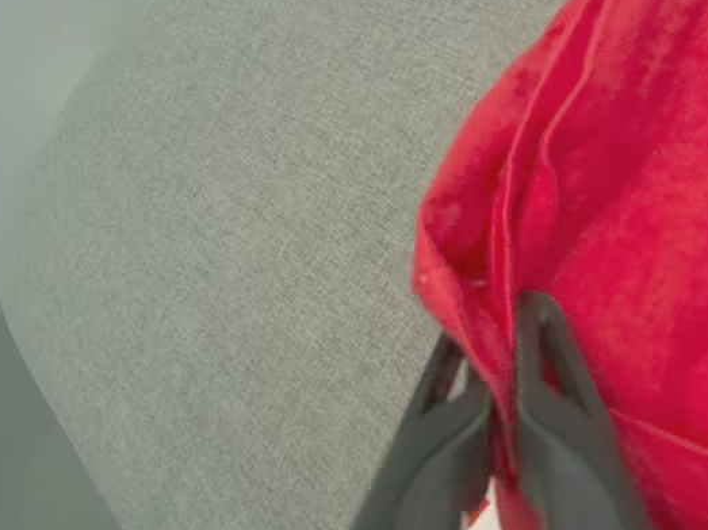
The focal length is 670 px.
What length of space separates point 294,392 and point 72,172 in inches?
8.53

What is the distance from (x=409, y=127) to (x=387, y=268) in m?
0.055

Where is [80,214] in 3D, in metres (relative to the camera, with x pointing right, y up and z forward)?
(-0.136, 0.026, 0.367)

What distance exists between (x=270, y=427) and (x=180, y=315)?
7.3 centimetres

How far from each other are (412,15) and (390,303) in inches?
4.76

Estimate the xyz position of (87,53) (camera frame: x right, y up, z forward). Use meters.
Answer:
(-0.165, 0.134, 0.451)

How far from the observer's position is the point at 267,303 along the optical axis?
261 millimetres

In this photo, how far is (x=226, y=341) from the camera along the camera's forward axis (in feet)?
0.884

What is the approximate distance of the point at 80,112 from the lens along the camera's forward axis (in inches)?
16.05

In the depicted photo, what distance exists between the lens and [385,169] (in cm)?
24.5

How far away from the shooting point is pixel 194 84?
34.3 cm

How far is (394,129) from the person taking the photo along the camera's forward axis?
249 millimetres

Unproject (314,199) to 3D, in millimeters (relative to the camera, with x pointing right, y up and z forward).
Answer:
(-14, 25, 263)

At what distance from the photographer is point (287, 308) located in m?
0.254

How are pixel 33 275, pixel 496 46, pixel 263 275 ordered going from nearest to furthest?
pixel 496 46 < pixel 263 275 < pixel 33 275

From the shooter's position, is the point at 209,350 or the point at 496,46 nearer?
the point at 496,46

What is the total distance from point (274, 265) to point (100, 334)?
10.6 centimetres

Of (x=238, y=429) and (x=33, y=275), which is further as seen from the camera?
(x=33, y=275)

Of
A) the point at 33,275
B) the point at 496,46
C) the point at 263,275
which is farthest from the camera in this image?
the point at 33,275

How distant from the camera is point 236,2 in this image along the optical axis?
1.155ft

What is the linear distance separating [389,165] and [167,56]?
0.183 metres

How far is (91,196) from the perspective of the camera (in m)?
0.365
